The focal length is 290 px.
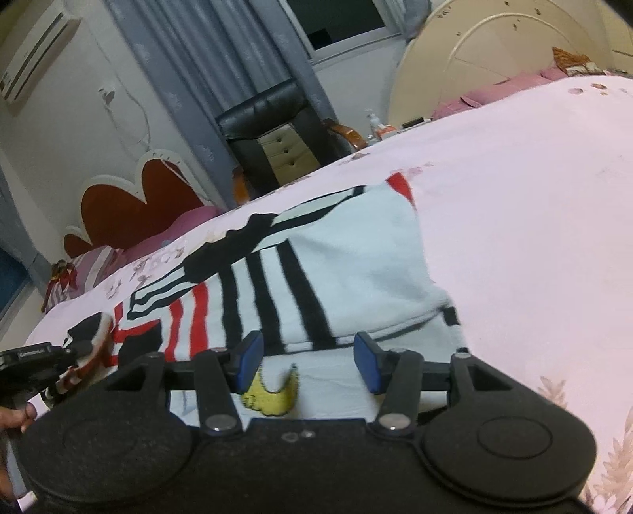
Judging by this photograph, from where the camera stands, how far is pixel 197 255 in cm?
40.9

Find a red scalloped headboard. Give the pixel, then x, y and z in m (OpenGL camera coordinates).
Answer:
(135,206), at (-1.154, 0.424, -1.635)

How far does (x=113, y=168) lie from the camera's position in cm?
150.4

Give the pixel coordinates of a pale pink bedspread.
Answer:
[534, 222]

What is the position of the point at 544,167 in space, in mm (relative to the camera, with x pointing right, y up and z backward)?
(242, 108, -220)

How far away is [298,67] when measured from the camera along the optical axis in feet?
3.86

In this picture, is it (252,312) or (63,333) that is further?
(63,333)

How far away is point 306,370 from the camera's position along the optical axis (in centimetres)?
19.0

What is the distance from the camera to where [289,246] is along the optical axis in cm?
31.0

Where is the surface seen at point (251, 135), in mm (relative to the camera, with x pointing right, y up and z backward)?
(-282, 628, -1242)

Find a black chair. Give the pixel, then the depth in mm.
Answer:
[269, 119], 1223 mm

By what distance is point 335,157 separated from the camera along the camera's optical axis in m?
1.34

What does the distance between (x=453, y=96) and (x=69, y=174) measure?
2.54 m

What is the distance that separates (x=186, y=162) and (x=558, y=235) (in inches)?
69.62

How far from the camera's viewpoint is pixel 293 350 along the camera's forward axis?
0.20 meters

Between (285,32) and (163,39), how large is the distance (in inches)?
25.12

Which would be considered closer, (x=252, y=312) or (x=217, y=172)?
(x=252, y=312)

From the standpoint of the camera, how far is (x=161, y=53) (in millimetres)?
1069

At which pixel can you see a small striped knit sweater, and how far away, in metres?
(336, 273), 0.250 metres

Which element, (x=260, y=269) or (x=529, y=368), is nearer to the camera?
(x=529, y=368)

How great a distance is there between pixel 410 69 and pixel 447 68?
218mm

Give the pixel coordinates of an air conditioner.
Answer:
(36, 55)
